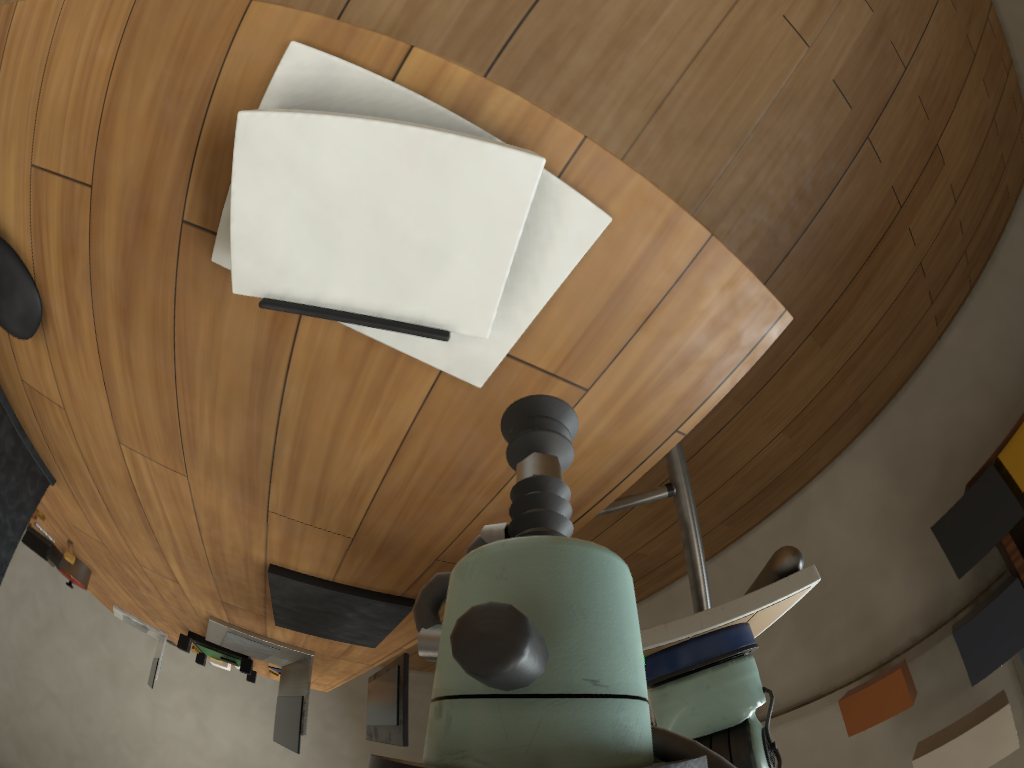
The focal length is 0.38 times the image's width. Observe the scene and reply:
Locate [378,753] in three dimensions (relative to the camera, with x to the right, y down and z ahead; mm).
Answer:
(-1702, 4712, 3183)

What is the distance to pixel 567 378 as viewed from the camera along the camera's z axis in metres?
0.349

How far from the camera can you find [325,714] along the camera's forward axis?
328.1 centimetres

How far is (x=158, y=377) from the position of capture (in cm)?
30.1

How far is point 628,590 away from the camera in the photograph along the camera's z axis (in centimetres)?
6.5

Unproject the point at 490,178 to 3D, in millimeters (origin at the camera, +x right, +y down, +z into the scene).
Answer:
(-11, -110, 189)

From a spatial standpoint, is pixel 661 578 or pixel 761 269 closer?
pixel 761 269

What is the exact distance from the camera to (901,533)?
1.361m

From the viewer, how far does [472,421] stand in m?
0.371

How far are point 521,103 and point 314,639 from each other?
1.296 meters

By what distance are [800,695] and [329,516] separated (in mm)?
2911

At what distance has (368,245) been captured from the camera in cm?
20.5

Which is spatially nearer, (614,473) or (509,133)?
(509,133)

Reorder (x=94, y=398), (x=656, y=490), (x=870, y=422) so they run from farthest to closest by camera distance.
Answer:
(x=870, y=422)
(x=656, y=490)
(x=94, y=398)

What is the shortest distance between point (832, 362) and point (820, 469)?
1.060 metres

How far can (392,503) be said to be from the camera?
0.446 meters

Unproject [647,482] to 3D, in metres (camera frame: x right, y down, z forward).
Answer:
(0.663, 0.482, 1.795)

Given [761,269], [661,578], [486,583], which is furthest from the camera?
[661,578]

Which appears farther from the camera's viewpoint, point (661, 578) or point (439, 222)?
point (661, 578)

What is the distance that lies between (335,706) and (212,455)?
5.413m

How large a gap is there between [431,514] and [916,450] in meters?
2.757

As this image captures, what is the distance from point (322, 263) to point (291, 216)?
0.035m

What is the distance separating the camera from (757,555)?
2.253 metres
